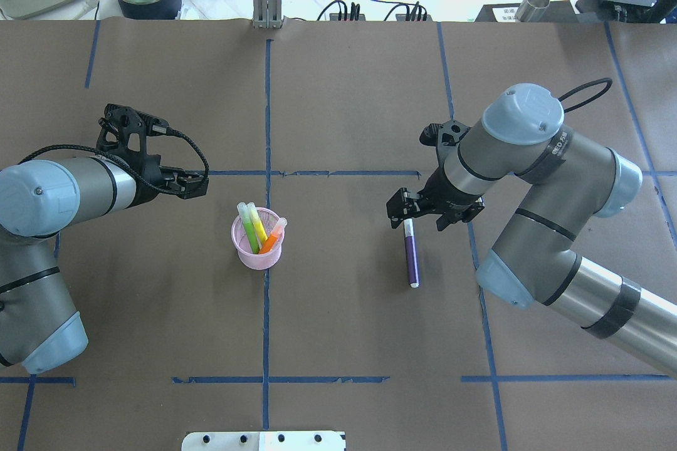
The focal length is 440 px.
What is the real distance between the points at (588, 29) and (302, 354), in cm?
101.4
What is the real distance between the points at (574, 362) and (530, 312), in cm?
10.7
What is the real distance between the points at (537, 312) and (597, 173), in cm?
38.0
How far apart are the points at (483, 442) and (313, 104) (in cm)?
71.6
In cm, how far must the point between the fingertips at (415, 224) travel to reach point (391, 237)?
7.3
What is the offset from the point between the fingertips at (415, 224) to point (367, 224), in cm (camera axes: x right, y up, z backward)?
-7.3, 0.0, -6.7
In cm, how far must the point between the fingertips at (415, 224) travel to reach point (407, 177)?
14.3
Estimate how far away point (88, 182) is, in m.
0.490
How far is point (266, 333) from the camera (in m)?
0.785
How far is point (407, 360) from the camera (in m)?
0.769
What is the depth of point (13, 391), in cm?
74.2
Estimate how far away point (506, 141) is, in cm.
51.9
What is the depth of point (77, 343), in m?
0.530
